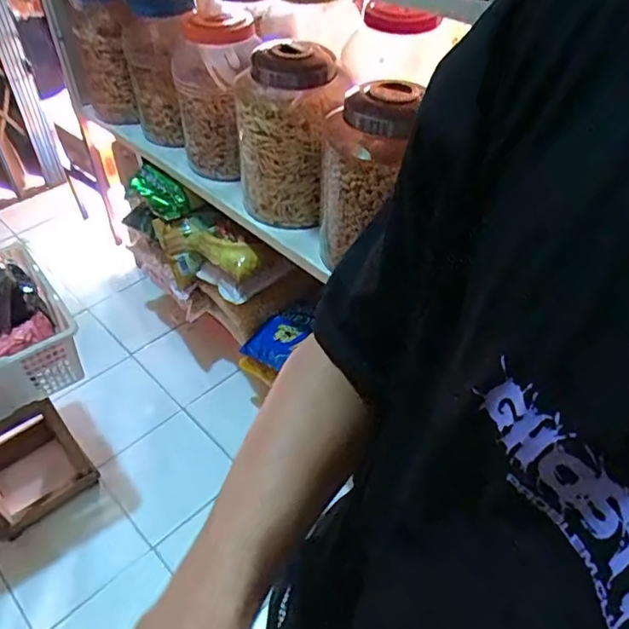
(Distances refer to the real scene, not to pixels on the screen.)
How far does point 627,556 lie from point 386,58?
129.1 cm

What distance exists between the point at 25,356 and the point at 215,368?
75.0cm

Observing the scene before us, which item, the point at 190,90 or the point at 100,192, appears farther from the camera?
the point at 100,192

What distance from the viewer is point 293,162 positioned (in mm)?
1198

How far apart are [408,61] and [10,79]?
1696 millimetres

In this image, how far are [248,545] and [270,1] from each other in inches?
64.43

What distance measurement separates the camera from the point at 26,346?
3.661ft

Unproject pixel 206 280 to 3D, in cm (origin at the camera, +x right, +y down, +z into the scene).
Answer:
(-29.4, -9.2, 152.7)

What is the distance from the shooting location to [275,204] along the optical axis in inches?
50.84

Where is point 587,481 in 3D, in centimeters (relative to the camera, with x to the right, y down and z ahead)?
(10.8, 6.6, 22.1)

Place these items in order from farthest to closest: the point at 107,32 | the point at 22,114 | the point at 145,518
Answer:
the point at 22,114 → the point at 107,32 → the point at 145,518

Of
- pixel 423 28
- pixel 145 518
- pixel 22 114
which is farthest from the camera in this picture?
pixel 22 114

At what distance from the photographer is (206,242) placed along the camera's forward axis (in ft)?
4.81

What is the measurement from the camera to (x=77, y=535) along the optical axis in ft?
4.67

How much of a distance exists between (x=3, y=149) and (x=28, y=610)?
6.283 feet

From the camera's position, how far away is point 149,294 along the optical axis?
2.01 m

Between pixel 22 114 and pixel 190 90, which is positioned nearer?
pixel 190 90

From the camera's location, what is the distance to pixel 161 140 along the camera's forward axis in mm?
1611

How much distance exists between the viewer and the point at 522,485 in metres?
0.25

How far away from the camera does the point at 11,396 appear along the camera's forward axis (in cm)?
113.8

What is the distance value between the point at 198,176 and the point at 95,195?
2.987 ft

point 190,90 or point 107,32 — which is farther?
point 107,32

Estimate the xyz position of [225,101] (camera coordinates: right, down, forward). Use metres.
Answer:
(-0.223, -0.533, 1.402)
